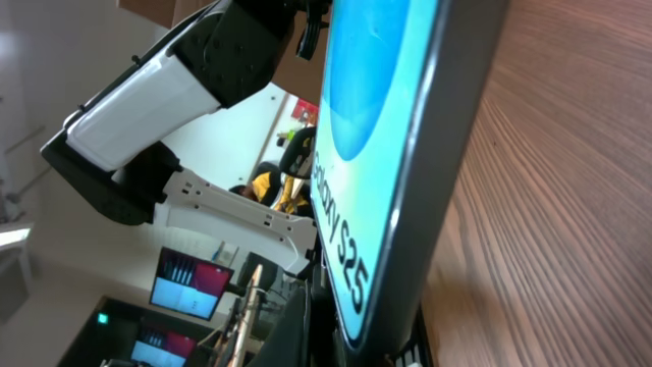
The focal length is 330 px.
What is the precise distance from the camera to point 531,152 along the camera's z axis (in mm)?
366

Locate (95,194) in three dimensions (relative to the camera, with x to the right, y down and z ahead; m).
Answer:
(-0.250, 0.013, 0.360)

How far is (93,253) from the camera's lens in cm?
348.5

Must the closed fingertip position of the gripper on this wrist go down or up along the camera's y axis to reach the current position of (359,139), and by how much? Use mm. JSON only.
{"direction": "up", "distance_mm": 43}

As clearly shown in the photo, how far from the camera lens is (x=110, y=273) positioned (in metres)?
3.555

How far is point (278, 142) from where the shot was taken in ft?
8.634

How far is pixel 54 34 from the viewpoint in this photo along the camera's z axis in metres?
2.557

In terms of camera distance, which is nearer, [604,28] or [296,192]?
[604,28]

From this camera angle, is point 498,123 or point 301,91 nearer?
point 498,123

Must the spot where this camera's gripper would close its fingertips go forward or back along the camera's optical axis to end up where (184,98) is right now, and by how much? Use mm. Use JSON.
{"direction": "forward", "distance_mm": 171}

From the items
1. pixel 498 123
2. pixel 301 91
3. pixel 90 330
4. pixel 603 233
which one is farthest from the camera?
pixel 90 330

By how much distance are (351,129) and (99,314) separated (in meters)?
4.484

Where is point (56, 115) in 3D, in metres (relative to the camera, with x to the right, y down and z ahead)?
(-2.354, -0.592, 2.891)

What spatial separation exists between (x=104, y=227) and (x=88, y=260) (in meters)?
0.459

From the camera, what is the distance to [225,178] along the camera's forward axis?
115.91 inches

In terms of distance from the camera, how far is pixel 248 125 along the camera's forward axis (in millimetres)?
2724

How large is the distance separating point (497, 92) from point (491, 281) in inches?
10.61

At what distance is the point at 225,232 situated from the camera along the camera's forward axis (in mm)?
424

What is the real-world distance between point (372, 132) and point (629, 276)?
291 millimetres

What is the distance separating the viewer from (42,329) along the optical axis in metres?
3.428

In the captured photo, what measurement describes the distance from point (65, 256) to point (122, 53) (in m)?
2.295

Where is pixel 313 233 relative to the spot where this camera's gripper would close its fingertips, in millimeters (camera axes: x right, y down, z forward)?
(-12, 34, 347)

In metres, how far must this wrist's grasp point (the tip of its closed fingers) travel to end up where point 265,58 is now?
0.182

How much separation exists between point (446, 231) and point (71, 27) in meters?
3.227

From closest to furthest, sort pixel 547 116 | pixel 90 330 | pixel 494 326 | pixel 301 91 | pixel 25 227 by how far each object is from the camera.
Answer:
pixel 494 326 → pixel 547 116 → pixel 301 91 → pixel 25 227 → pixel 90 330

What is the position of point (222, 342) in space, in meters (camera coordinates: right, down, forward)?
(-0.582, 0.926, 1.910)
